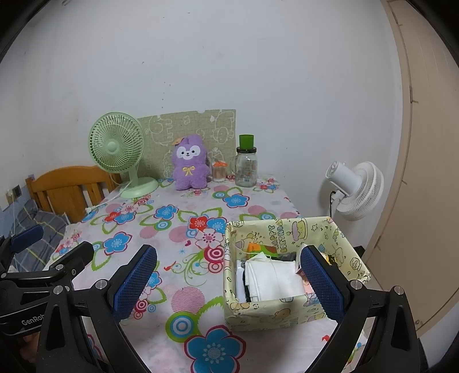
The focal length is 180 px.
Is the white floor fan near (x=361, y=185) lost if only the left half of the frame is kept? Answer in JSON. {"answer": "yes"}
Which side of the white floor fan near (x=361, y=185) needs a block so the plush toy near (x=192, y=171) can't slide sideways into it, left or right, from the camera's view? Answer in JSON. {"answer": "left"}
